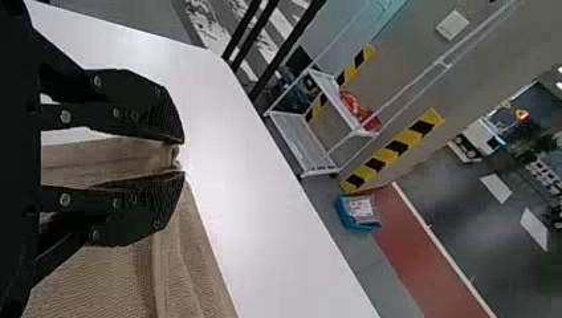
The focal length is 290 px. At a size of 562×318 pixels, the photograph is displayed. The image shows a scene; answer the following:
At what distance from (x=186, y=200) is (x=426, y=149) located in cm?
217.2

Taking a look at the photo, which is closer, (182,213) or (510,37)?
(182,213)

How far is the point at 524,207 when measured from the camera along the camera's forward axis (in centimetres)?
615.2

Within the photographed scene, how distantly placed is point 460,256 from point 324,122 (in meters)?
1.873

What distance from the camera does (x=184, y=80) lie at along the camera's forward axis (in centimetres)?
39.1

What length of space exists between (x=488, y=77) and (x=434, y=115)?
0.316 m

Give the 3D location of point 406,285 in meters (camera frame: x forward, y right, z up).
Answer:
(1.844, 0.809, -0.828)

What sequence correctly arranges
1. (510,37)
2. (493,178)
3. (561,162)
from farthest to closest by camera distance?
(561,162)
(493,178)
(510,37)

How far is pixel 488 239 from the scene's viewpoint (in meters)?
3.460

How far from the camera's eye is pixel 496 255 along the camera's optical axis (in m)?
3.265

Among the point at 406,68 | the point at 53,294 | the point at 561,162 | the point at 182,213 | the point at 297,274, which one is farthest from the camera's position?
the point at 561,162

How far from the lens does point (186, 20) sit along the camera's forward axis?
7.798 ft

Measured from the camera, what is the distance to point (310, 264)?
312 millimetres

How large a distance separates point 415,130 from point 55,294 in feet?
6.069

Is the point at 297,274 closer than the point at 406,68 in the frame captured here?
Yes

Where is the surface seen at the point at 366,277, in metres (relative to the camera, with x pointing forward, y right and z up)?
(1.639, 0.489, -0.688)

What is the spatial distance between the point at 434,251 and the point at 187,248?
263.2 cm

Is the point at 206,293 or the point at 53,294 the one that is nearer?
the point at 53,294

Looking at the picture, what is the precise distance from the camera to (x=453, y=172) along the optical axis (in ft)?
14.799

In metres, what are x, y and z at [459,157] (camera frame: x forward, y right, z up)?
(5.534, 3.458, 0.015)

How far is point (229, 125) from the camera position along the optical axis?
386mm

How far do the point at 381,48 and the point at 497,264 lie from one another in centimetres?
282.6

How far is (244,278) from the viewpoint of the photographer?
0.256m
